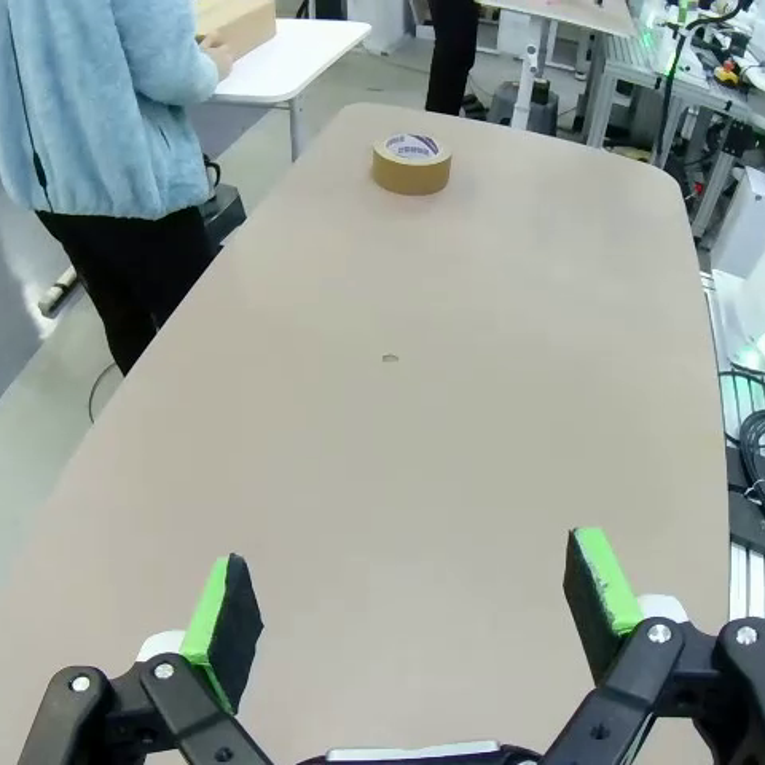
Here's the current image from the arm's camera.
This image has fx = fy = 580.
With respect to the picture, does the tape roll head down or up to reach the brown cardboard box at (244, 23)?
Up
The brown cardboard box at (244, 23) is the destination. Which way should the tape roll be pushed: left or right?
Left
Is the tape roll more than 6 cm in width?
Yes
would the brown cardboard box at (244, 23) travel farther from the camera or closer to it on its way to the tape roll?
Closer
